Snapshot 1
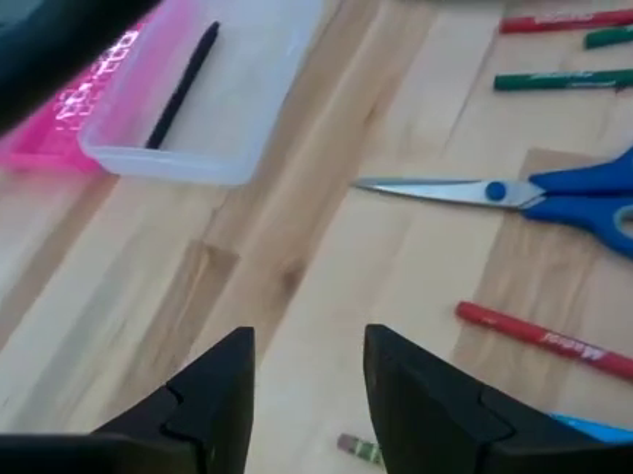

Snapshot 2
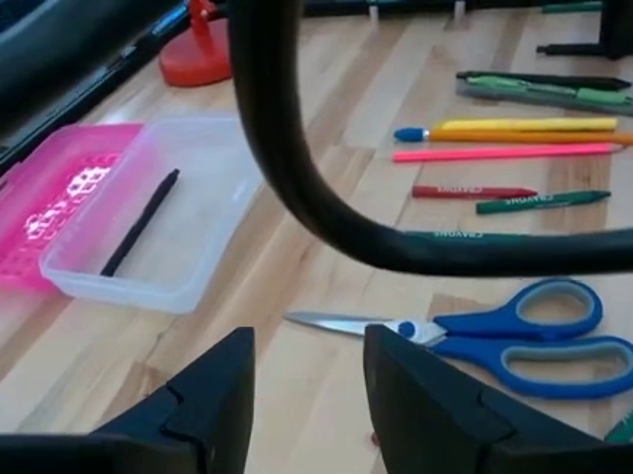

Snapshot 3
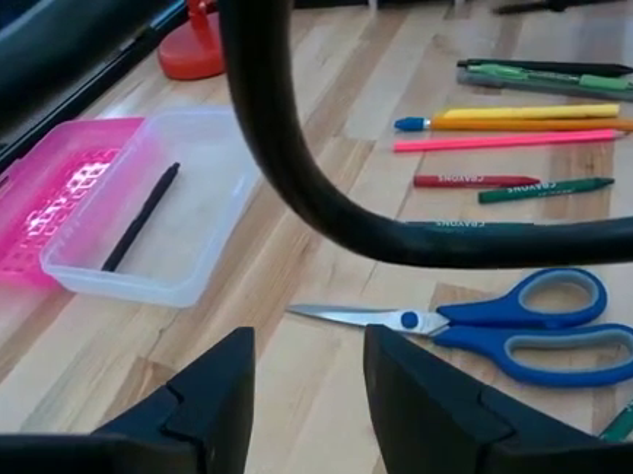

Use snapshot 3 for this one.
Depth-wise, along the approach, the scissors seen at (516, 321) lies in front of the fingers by 14.2 centimeters.
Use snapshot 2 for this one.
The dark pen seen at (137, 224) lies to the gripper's left.
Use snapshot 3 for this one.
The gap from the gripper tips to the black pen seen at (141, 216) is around 32.9 centimeters.
